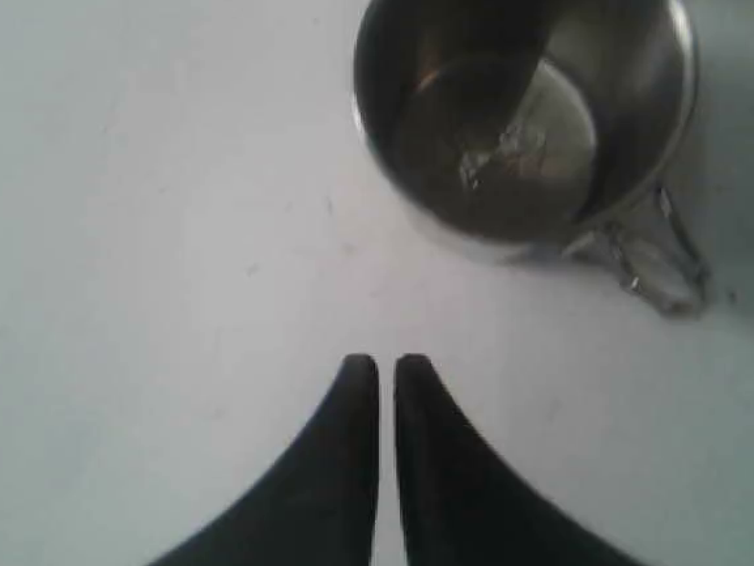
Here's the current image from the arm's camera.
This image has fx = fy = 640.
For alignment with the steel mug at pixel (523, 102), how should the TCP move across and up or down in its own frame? 5.2 centimeters to the right, 3.2 centimeters up
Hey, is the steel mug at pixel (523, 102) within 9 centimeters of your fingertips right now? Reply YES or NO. NO
